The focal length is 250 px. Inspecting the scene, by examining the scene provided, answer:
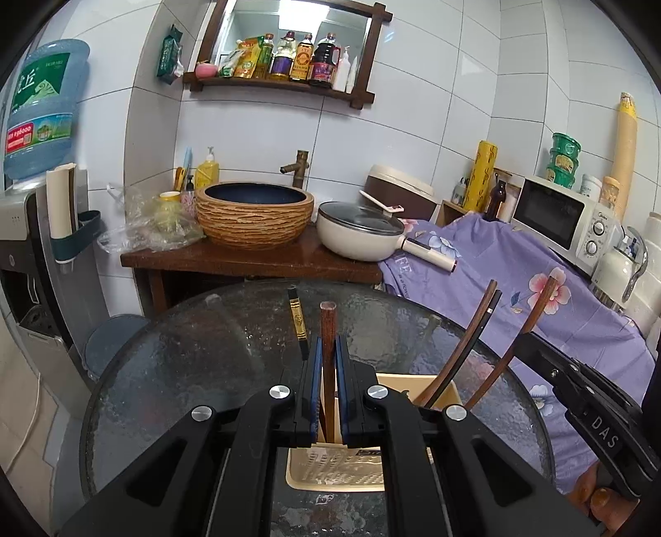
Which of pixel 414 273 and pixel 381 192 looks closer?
pixel 414 273

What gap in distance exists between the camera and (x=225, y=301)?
0.495 meters

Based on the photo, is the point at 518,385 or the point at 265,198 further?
the point at 265,198

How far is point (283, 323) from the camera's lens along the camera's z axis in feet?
1.569

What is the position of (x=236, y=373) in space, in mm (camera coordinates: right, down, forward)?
(-142, 146, 349)

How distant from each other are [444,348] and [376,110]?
96.7 centimetres

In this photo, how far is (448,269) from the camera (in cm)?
70.6

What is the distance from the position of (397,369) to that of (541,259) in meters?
0.693

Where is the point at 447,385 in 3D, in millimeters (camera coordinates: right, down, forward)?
(107, 98, 199)

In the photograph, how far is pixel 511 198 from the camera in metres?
0.850

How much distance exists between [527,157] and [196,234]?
138.0 centimetres

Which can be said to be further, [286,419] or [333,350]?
[333,350]

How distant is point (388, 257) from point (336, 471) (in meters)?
0.703

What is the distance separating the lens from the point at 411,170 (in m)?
1.078

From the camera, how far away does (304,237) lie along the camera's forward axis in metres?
0.866

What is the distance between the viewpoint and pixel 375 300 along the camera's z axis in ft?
2.003

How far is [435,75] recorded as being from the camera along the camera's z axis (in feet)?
2.743

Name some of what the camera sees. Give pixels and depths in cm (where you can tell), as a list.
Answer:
- round glass worktop (198, 351)
- cream utensil holder (424, 381): 20.7 cm
